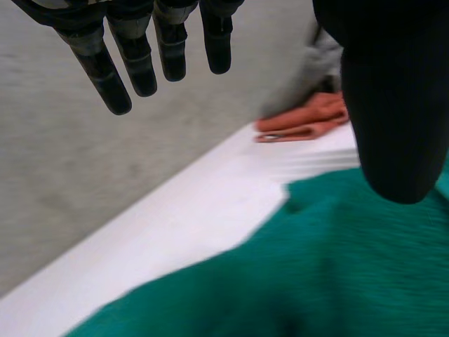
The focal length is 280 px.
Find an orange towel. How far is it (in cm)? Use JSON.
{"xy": [307, 122], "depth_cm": 51.9}
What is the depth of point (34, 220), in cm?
53.3
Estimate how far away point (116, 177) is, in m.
0.640
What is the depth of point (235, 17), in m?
0.908
